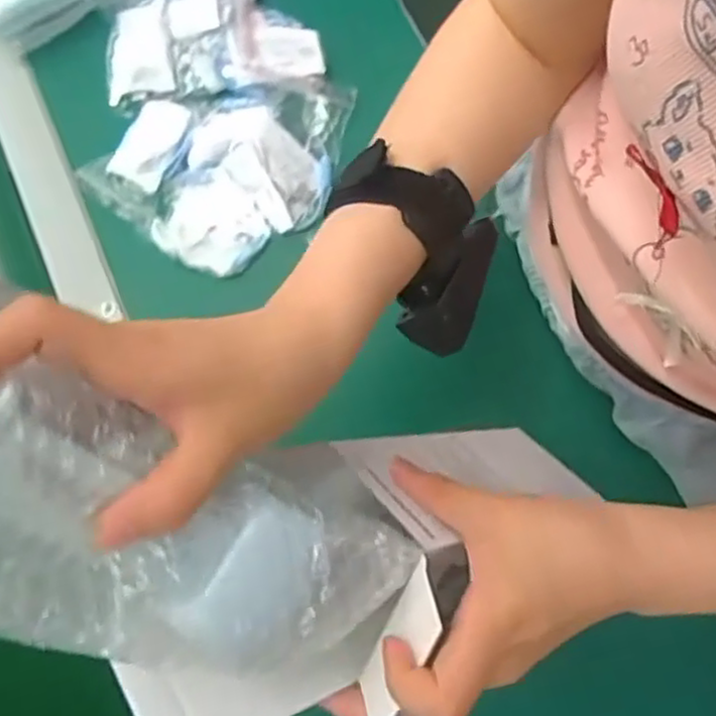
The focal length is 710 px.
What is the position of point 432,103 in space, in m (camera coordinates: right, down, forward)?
(0.035, -0.122, 0.325)

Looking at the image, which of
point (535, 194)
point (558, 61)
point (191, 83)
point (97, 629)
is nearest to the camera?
point (97, 629)

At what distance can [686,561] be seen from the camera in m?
0.305

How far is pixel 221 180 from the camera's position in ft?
1.752

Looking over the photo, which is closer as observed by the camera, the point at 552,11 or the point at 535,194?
the point at 552,11

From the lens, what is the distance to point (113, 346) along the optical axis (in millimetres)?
228

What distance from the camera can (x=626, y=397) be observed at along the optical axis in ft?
1.423

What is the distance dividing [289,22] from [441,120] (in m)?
0.291

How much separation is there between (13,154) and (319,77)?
282 millimetres

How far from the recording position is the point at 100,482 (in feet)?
0.779

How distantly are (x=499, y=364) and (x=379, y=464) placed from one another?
0.212 m

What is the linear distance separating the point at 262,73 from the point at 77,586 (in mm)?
410

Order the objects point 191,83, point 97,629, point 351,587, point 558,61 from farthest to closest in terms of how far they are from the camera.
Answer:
point 191,83
point 558,61
point 351,587
point 97,629

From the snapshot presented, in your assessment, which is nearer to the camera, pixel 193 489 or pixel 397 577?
pixel 193 489

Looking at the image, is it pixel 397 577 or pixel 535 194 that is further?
pixel 535 194

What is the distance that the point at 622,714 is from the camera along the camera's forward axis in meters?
0.506

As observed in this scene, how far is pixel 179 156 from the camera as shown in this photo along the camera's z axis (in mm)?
533

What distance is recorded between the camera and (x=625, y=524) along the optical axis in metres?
0.310

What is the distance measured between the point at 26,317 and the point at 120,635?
0.101 metres

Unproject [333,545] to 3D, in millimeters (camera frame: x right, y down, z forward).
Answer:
(-9, 68, 281)

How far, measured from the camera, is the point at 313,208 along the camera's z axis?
535mm

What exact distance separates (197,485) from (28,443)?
0.054m

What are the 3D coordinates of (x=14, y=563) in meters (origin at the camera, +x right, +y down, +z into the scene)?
(-0.094, 0.055, 0.207)
